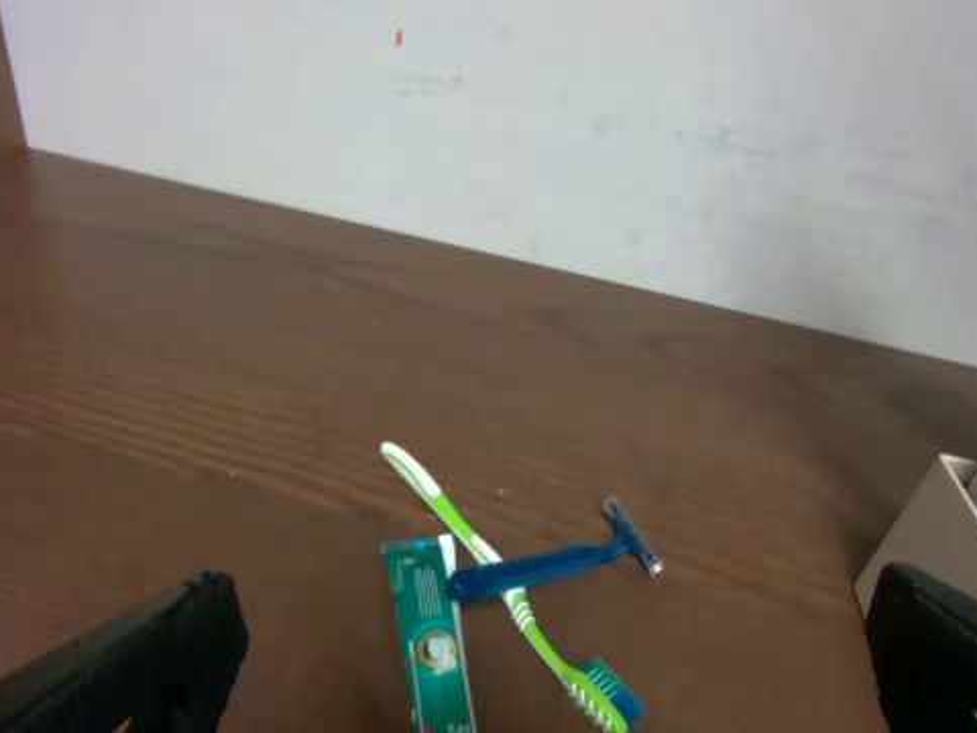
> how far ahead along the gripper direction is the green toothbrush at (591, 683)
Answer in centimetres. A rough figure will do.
Around 11 centimetres to go.
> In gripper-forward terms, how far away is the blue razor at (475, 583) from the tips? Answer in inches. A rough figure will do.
Still 6 inches.
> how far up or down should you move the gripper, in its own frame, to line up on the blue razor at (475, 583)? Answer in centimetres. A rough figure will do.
Go 13 centimetres down.
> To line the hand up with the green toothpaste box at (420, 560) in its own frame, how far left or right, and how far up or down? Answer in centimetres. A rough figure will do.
It's 5 centimetres left and 13 centimetres down.
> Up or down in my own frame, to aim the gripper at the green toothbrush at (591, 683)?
You'd move down.
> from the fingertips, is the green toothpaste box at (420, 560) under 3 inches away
no
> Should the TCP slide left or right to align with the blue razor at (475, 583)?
Left, no doubt.
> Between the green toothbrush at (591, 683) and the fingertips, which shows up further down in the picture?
The green toothbrush at (591, 683) is further down in the picture.
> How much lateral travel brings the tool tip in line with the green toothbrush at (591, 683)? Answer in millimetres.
My estimate is 20 millimetres right.
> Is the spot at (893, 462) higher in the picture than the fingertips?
Yes.
